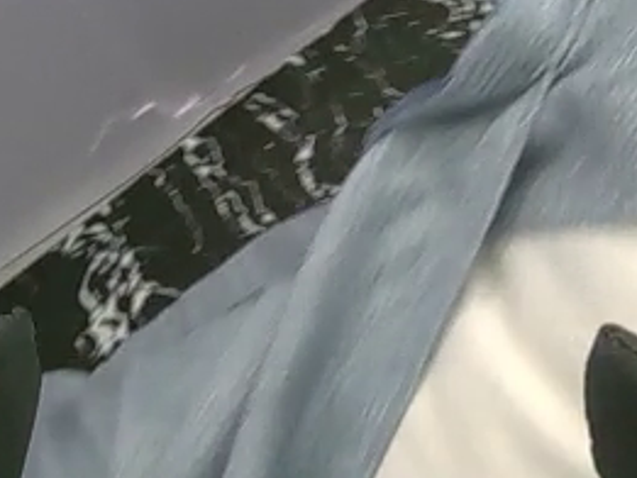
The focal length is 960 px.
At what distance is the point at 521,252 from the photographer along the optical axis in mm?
216

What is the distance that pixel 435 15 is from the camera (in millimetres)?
731

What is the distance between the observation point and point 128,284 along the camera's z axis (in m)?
0.71

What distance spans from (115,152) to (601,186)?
1.926ft

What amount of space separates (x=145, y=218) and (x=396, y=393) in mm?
529

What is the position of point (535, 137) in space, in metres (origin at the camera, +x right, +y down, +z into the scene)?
(0.049, -0.023, 0.217)

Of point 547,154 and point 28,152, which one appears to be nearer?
point 547,154

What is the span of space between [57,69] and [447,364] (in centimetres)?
51.2

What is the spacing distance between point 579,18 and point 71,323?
1.844ft

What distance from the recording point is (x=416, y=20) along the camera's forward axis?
0.73 metres

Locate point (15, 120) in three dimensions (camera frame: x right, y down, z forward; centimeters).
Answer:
(-21.3, -8.4, 67.3)

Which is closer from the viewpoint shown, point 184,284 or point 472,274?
point 472,274

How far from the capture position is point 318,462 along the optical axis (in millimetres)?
231

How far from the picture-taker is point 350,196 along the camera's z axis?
23.4cm

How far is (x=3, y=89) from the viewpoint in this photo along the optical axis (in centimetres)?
64.8

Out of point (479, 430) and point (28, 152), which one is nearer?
point (479, 430)

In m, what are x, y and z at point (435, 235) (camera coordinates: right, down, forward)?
(0.028, -0.001, 0.227)

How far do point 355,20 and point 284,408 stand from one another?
56.0 cm

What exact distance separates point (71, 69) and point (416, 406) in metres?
0.51

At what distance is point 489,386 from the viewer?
0.21 metres

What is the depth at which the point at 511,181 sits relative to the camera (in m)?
0.22
